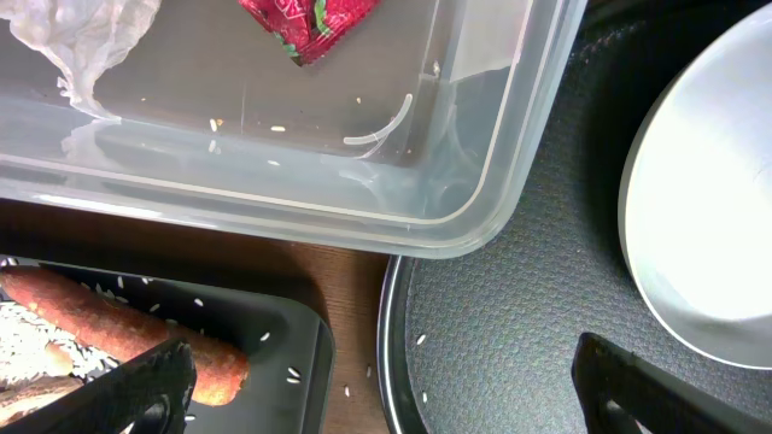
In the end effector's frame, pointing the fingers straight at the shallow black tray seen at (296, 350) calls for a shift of 4.9cm left and 8.6cm down.
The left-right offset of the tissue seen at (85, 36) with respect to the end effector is 12.3cm left.
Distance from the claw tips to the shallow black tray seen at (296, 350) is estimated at 13.3cm.
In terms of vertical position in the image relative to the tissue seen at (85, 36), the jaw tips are further down.
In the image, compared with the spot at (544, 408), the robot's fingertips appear higher.
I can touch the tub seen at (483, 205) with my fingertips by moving 2.5cm right, 3.1cm up and 2.0cm forward.
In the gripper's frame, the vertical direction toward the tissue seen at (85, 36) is up.
